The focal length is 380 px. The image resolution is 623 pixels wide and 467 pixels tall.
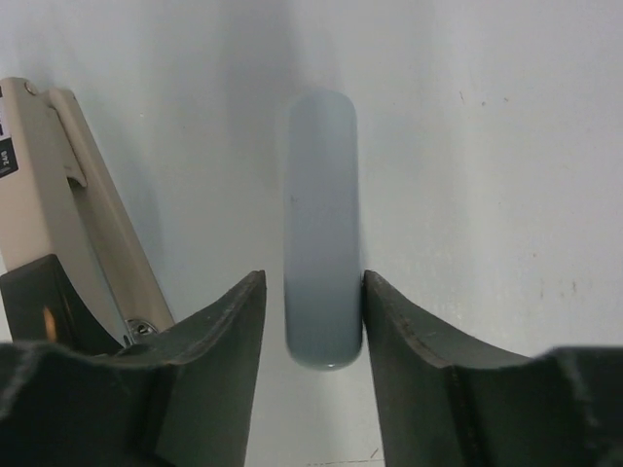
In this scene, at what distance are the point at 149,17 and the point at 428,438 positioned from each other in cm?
21.1

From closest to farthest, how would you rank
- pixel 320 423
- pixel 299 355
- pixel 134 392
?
pixel 134 392 → pixel 299 355 → pixel 320 423

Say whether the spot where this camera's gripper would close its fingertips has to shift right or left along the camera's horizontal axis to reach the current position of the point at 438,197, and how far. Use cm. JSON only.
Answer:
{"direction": "right", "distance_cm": 5.8}

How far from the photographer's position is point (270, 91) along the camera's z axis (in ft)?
0.594

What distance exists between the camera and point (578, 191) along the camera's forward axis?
171 mm

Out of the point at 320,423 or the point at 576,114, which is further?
the point at 320,423

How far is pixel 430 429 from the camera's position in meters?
0.065

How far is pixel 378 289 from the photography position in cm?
12.1

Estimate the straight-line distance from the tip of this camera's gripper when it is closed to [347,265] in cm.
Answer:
2.0

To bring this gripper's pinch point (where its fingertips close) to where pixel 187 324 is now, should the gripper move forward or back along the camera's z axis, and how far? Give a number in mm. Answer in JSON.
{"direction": "back", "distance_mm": 57}

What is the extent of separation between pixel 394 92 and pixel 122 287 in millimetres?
161

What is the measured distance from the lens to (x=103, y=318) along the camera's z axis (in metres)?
0.152

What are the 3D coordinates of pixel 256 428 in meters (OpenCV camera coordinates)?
(-0.031, 0.100, 0.196)

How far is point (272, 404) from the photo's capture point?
0.633ft

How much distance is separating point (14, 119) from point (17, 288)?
69 millimetres

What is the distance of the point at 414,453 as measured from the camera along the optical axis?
80 mm

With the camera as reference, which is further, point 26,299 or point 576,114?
point 576,114

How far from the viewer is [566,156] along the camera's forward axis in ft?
0.558

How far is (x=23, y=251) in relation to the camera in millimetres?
146

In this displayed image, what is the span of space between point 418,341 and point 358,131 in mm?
122

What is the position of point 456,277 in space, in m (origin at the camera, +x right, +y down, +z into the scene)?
(0.066, 0.020, 0.180)

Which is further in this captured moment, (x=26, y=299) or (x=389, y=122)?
(x=389, y=122)

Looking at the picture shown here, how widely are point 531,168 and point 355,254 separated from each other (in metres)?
0.098

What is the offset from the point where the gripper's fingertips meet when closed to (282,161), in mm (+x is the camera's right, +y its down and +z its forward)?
(-15, -53, 34)

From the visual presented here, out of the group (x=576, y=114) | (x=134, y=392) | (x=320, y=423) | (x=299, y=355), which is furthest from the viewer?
(x=320, y=423)

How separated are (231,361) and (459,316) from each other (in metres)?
0.125

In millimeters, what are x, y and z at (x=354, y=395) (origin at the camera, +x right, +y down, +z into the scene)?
(19, 79, 188)
